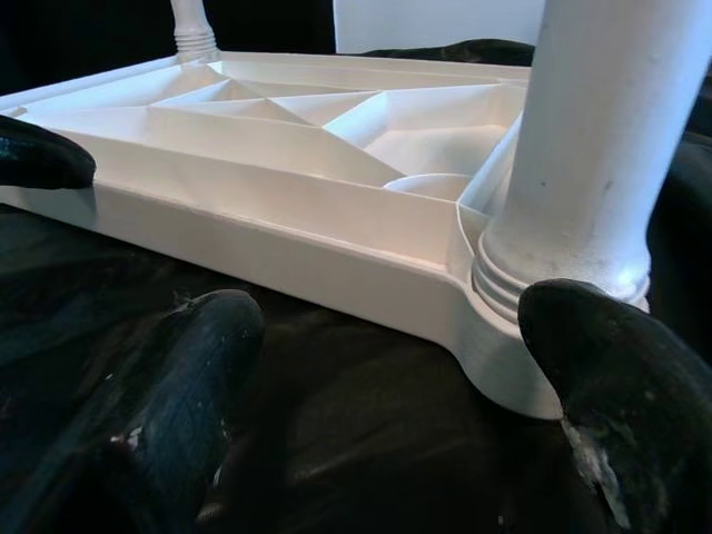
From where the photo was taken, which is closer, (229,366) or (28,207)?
(229,366)

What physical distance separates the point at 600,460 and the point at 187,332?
0.068m

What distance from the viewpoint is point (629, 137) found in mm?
91

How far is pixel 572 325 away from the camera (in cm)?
7.9

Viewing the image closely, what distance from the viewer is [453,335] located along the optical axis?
6.04 inches

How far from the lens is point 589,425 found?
7.3 centimetres

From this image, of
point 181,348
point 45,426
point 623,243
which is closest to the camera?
point 181,348

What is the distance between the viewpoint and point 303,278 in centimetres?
17.7

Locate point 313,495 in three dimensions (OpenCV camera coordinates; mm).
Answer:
(-12, 64, 123)

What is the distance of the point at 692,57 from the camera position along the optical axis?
0.084 meters

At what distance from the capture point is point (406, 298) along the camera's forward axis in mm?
157

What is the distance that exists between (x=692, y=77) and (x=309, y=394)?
0.428 ft

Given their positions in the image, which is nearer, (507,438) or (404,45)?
(507,438)

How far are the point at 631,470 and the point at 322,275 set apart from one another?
121 millimetres

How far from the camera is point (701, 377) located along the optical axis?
0.199ft

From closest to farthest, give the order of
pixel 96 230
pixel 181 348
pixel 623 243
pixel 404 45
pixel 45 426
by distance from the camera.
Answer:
1. pixel 181 348
2. pixel 623 243
3. pixel 45 426
4. pixel 96 230
5. pixel 404 45

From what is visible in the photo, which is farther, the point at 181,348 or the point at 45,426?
the point at 45,426

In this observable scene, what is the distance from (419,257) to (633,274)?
0.062 m

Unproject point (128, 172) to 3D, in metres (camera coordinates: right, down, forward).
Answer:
(-0.102, -0.040, 0.203)

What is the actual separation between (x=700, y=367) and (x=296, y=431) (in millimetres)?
109

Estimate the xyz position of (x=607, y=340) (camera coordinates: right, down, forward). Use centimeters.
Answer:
(4.0, 1.3, 7.1)

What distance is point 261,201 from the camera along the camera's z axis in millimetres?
170

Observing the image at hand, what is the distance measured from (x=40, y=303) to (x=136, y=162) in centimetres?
7.8
